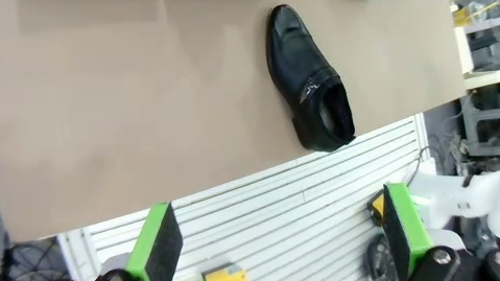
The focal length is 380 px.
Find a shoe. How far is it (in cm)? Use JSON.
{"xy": [309, 84], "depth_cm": 62.6}
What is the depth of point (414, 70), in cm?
92.7
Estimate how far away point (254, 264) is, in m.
0.766
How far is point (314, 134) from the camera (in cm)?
63.3
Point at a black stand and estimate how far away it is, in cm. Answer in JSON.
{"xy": [3, 279], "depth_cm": 69.1}
